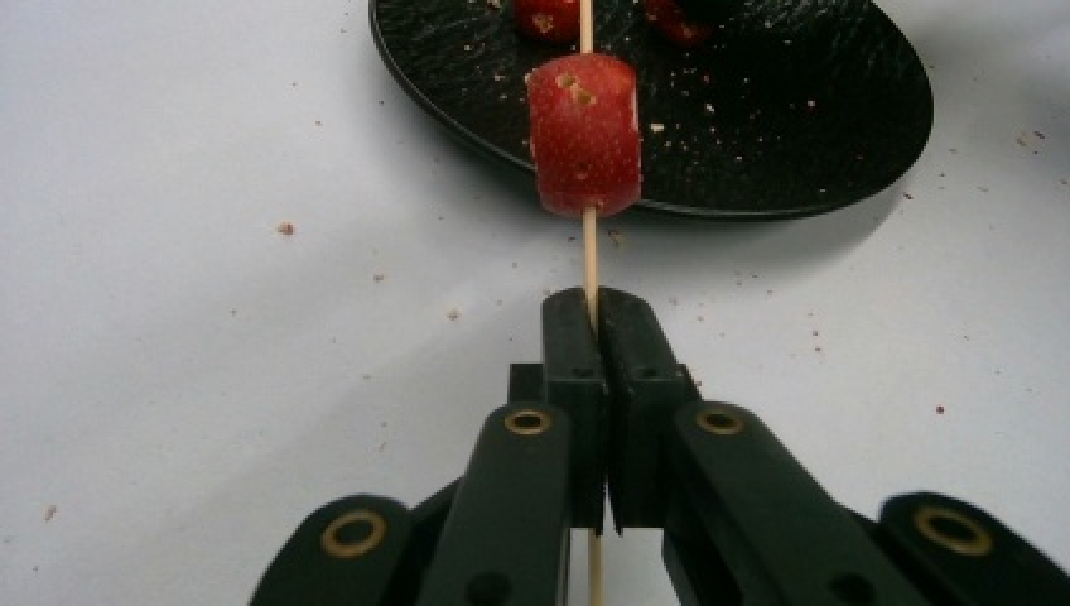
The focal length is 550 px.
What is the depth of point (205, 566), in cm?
10.8
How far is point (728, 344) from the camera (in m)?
0.152
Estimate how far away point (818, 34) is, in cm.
22.8
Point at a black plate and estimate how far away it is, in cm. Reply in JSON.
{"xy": [786, 112], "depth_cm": 20.0}
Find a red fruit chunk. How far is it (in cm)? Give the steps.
Location: (581, 87)
Opposite edges: (581, 54), (588, 205)
Size in pixels = sqrt((588 - 581)**2 + (205 - 54)**2) = 151 px
True size ~ 2.3 cm
Distance = focal length * true size / size in pixels = 550 * 2.3 / 151 = 8.4 cm
